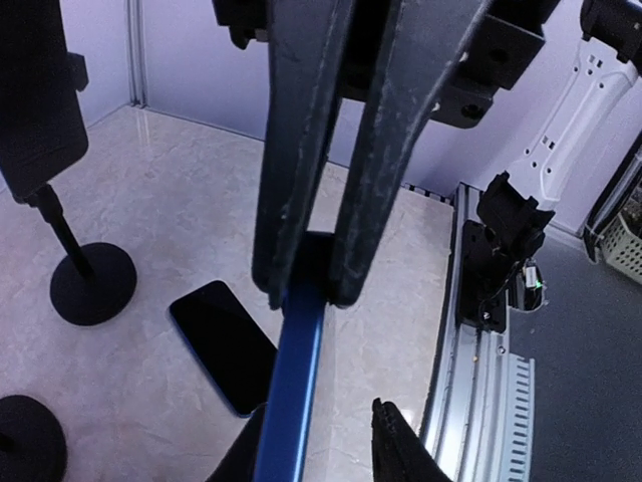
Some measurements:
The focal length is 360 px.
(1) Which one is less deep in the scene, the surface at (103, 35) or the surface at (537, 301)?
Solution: the surface at (537, 301)
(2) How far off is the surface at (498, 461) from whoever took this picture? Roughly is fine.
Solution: approx. 282 mm
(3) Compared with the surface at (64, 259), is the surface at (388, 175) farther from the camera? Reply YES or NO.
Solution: NO
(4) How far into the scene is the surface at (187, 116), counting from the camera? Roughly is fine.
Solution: approx. 730 mm
